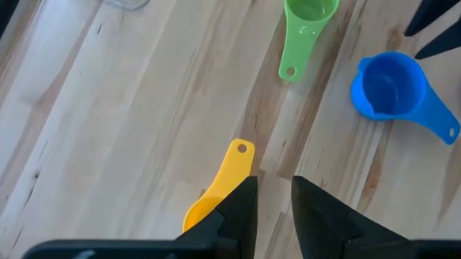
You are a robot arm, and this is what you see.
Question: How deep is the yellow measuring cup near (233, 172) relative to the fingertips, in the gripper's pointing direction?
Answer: About 15.9 cm.

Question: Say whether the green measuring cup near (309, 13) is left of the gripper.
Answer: no

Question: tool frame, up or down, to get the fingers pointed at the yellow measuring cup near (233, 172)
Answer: Go down.

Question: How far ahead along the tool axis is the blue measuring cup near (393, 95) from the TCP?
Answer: Approximately 23.2 cm.

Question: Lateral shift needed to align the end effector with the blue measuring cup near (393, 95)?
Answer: Just about 16.7 cm right.

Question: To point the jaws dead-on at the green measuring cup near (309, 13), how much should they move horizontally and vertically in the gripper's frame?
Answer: It's 6.2 cm right and 10.3 cm up.

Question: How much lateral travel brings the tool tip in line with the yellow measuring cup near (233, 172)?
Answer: Looks like 3.3 cm left.

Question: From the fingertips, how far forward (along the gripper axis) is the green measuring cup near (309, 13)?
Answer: 27.8 cm or so.

